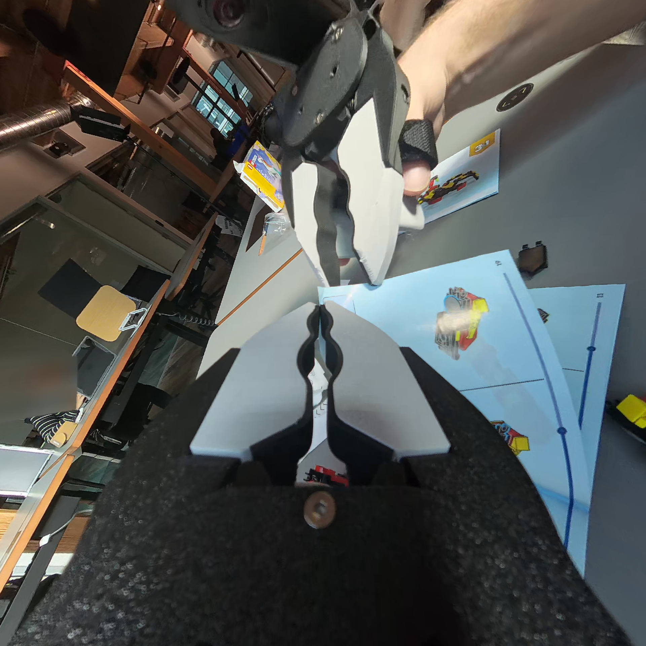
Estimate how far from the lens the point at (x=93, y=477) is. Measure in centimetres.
361.6 cm
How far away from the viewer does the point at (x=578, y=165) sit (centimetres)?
21.1 cm
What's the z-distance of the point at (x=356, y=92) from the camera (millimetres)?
146 mm
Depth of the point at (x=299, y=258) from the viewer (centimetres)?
52.2 cm
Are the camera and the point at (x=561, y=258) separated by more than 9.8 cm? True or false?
True
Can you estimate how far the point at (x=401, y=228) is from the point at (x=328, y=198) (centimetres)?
5.2 cm
